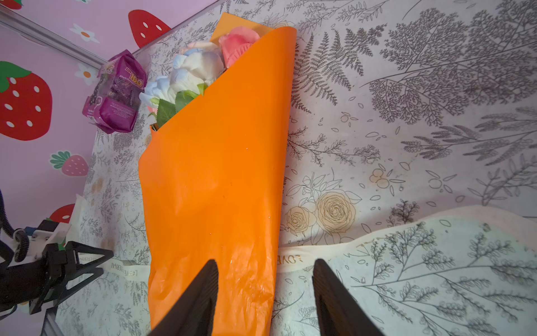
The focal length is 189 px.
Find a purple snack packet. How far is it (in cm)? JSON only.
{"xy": [116, 93], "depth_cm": 42.4}
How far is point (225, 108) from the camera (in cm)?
23.1
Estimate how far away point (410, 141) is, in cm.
16.9
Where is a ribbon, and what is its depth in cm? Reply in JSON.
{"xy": [319, 250], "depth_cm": 19.4}
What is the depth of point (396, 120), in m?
0.178
